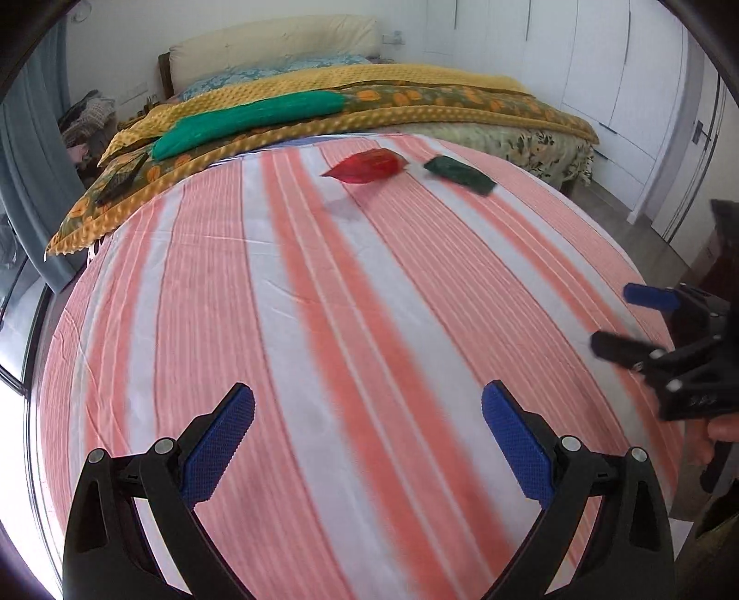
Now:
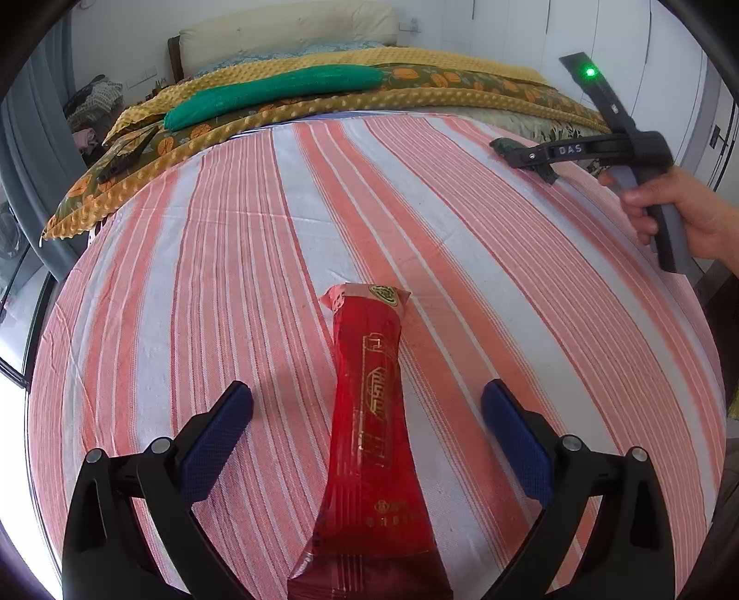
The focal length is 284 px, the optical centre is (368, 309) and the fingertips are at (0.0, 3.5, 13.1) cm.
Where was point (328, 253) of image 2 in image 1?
[273, 269]
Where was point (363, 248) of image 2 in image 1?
[294, 264]
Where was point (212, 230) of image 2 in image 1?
[188, 251]
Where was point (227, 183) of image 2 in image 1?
[201, 209]
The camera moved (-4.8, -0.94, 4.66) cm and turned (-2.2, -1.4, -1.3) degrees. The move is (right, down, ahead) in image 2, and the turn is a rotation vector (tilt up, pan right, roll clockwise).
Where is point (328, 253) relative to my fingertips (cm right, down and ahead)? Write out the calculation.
Match in image 1: (273, 269)
Lens distortion: too large to triangulate
Estimated depth ≈ 16.1 cm
Right of the camera = (x - centre x) × depth / focal length = (328 - 368) × 16.1 / 284 = -2.3 cm
Down from the camera = (y - centre y) × depth / focal length = (253 - 309) × 16.1 / 284 = -3.2 cm
From the fingertips = (right, down, depth) - fingertips = (-2.3, -3.2, 16.1) - (0.0, 3.5, 13.1) = (-2.3, -6.7, 3.0) cm
Would closing now pinch that exact spot? no
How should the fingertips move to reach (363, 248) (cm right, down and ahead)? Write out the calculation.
Match in image 1: (294, 264)
Lens distortion: small
Corrected for the turn = (294, 264) rotated by (2.2, 1.4, 1.3) degrees = (302, 251)
Parallax in x = 302 - 363 = -61 px
Pixels from centre = 302 - 368 = -66 px
Depth = (focal length × move right - pixels from centre × move ahead) / parallax = (284 × (-4.8) - (-66) × 4.66) / (-61) = (-1363.2 - (-307.56)) / (-61) = -1055.64 / (-61) = 17.3 cm
Right of the camera = (x - centre x) × depth / focal length = (363 - 368) × 17.3 / 284 = -0.3 cm
Down from the camera = (y - centre y) × depth / focal length = (248 - 309) × 17.3 / 284 = -3.7 cm
From the fingertips = (right, down, depth) - fingertips = (-0.3, -3.7, 17.3) - (0.0, 3.5, 13.1) = (-0.3, -7.2, 4.2) cm
Would closing now pinch that exact spot? no
